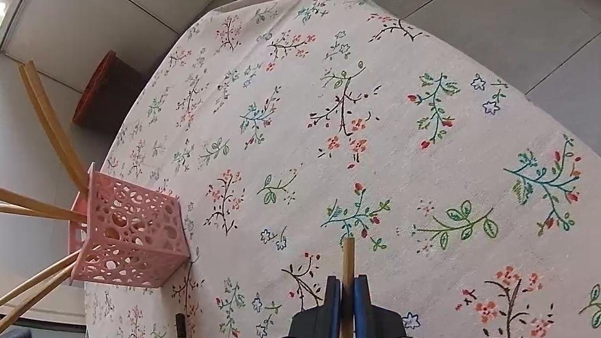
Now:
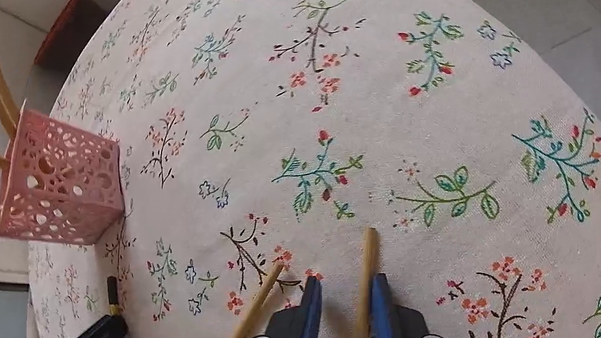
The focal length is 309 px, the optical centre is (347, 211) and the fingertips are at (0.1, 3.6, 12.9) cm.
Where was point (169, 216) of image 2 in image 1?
[234, 260]
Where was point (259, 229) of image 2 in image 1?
[313, 264]
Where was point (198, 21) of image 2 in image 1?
[239, 91]
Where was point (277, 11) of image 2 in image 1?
[308, 82]
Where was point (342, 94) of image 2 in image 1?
[369, 152]
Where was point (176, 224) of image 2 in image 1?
[241, 265]
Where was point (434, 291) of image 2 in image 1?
[452, 299]
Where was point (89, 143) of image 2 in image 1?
[152, 200]
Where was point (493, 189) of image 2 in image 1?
[492, 215]
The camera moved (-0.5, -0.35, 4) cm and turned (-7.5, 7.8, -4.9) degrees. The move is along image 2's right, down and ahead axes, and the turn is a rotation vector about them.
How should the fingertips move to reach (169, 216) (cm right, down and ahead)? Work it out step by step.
In image 1: (234, 260)
Lens distortion: too large to triangulate
Depth by eye ≈ 16.9 cm
Right of the camera ≈ -11.0 cm
Down from the camera ≈ 0.3 cm
Offset = (right, down, depth) - fingertips = (-11.0, 0.3, 16.9) - (0.1, 3.6, 12.9) = (-11.1, -3.3, 4.0) cm
Is that point where the fingertips would close? no
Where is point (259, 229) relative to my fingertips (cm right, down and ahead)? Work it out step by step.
In image 1: (313, 264)
Lens distortion: small
With the camera's turn undone = (313, 264) rotated by (7.5, -7.8, 4.9) degrees = (267, 219)
Shift in y = 219 - 229 = -10 px
Pixels from centre = 219 - 211 = 8 px
Depth = (focal length * move down - pixels from centre * move ahead) / shift = (309 * (-0.35) - 8 * 4) / (-10) = (-108.15 - 32) / (-10) = -140.15 / (-10) = 14.0 cm
Right of the camera = (x - centre x) * depth / focal length = (259 - 347) * 14.0 / 309 = -4.0 cm
Down from the camera = (y - centre y) * depth / focal length = (229 - 211) * 14.0 / 309 = 0.8 cm
Offset = (right, down, depth) - fingertips = (-4.0, 0.8, 14.0) - (0.1, 3.6, 12.9) = (-4.1, -2.8, 1.1) cm
Is that point where the fingertips would close? no
